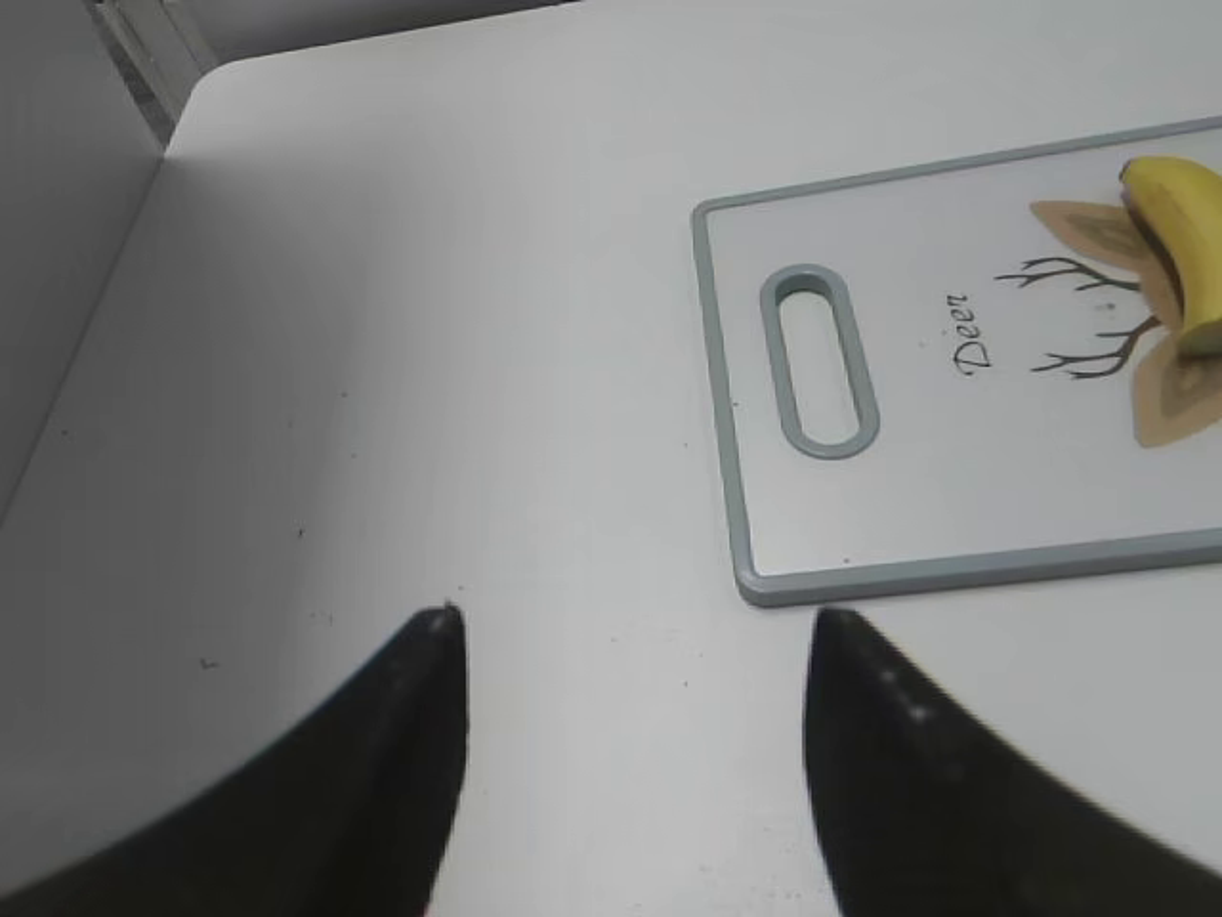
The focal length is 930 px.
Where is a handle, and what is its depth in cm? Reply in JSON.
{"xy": [804, 277], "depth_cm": 43.8}
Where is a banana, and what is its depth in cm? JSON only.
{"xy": [1173, 191], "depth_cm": 39.9}
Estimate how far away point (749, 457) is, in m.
0.384
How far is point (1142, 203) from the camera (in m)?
0.411
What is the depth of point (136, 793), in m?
0.346
